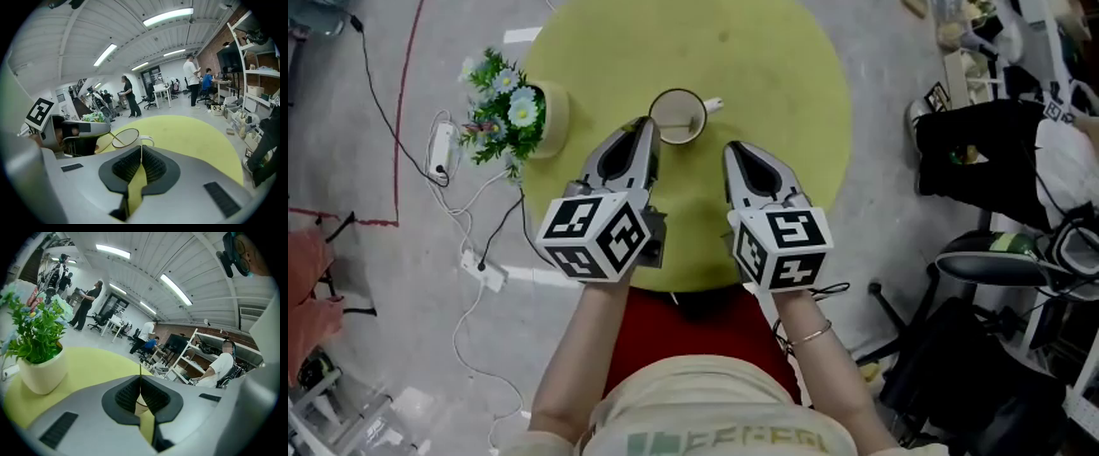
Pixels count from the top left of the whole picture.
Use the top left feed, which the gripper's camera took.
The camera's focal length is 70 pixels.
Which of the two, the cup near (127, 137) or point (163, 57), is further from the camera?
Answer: point (163, 57)
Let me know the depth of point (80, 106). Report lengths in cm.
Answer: 521.0
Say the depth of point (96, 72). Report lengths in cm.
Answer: 332.5
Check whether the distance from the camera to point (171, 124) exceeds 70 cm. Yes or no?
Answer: No.
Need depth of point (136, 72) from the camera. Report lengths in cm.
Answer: 536.6
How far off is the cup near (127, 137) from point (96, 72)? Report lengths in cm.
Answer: 491.7
